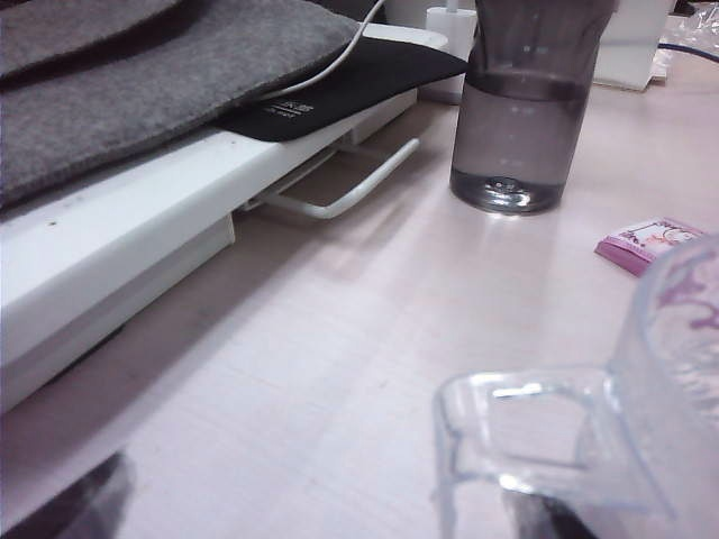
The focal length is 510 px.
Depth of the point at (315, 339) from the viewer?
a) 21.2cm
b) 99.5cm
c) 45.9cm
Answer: a
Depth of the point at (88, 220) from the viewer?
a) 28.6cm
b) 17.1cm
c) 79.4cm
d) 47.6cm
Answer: b
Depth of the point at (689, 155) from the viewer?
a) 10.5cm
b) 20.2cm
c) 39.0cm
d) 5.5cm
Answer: c
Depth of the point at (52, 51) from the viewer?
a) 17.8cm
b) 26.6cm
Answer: b
